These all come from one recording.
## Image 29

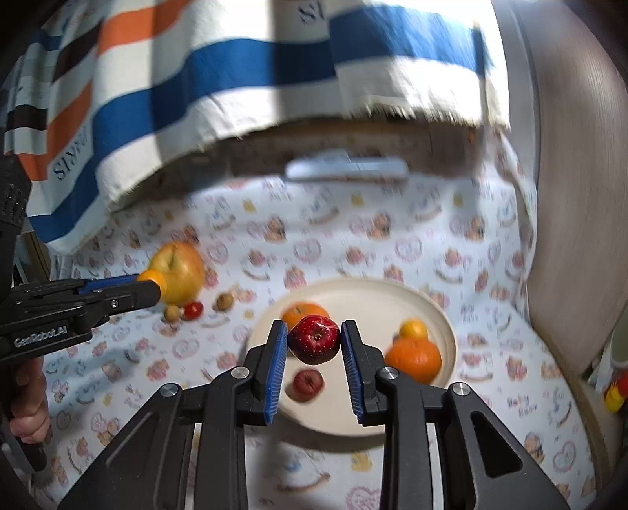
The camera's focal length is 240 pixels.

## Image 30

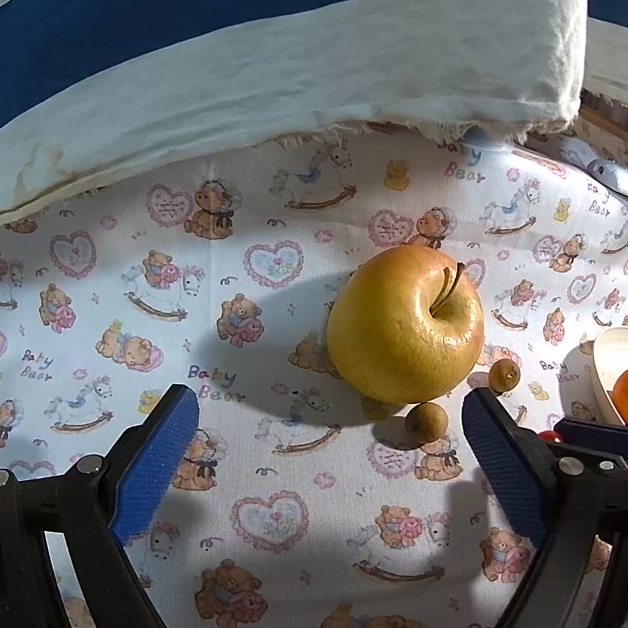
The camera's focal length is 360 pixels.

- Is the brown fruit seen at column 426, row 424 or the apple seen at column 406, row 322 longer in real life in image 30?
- the apple
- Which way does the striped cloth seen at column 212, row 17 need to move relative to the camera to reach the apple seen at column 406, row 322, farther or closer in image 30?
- farther
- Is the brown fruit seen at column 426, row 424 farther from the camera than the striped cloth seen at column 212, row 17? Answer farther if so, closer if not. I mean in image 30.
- farther
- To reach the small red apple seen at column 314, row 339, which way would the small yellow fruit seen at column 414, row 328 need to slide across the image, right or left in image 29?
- left
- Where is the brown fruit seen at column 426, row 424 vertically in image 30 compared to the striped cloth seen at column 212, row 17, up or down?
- down
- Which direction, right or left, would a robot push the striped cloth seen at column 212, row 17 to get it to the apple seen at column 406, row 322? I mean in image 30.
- right
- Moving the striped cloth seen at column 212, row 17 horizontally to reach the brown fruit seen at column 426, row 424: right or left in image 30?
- right
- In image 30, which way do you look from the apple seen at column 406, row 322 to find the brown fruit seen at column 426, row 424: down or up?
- down
